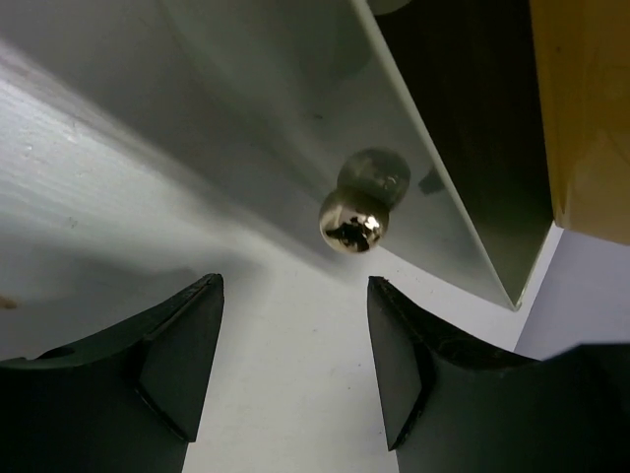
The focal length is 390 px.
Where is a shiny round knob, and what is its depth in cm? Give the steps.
Position in the image: (352, 219)
Edges: (322, 207), (381, 237)
Size in pixels = sqrt((381 - 322)^2 + (237 - 207)^2) = 66 px
Actual size: about 2.1 cm
Depth = focal length * actual size / size in pixels = 390 * 2.1 / 66 = 12.4 cm
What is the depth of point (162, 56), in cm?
12.8
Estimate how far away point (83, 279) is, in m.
0.130
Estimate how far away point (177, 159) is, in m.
0.142
